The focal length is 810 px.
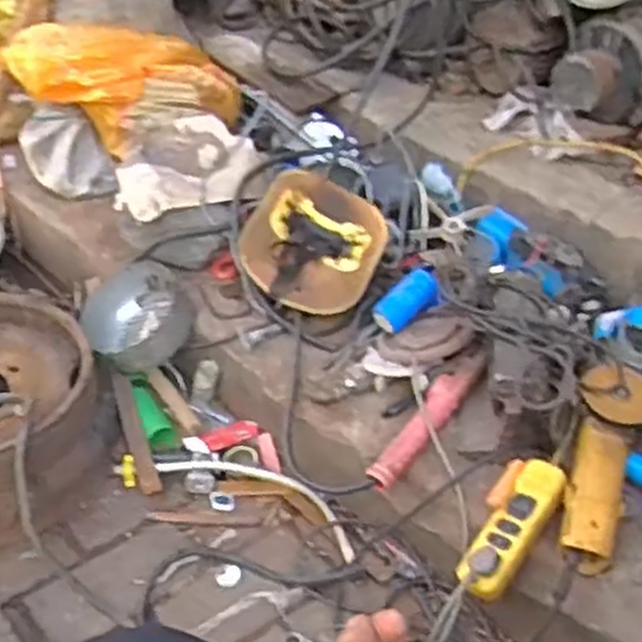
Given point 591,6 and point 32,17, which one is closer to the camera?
point 591,6

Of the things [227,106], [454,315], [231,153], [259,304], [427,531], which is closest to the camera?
[427,531]

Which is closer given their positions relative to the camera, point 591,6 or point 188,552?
point 188,552

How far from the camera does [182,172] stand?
1.492 m

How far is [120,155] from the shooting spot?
1.640 metres

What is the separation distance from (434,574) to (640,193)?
0.765 m

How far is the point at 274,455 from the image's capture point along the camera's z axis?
4.288 ft

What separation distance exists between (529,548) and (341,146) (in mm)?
889

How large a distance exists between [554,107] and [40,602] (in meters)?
1.244

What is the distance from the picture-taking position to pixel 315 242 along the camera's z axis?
1.367 metres

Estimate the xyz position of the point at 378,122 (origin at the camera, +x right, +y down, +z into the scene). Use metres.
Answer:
(0.120, -0.408, 1.752)

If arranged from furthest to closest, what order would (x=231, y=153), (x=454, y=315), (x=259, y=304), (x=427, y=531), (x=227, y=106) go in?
(x=227, y=106), (x=231, y=153), (x=259, y=304), (x=454, y=315), (x=427, y=531)

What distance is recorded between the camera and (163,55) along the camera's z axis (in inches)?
68.23

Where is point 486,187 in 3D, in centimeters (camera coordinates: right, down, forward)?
(30.8, -24.4, 154.9)

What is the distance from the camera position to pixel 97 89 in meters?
1.587

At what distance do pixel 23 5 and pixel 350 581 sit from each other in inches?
53.76

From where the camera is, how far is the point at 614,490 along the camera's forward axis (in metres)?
1.025

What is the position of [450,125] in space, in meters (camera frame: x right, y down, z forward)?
(0.271, -0.401, 1.749)

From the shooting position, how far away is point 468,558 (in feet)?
3.299

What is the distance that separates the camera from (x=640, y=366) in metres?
1.146

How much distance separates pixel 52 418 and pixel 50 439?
33 mm

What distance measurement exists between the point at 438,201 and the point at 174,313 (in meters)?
0.513
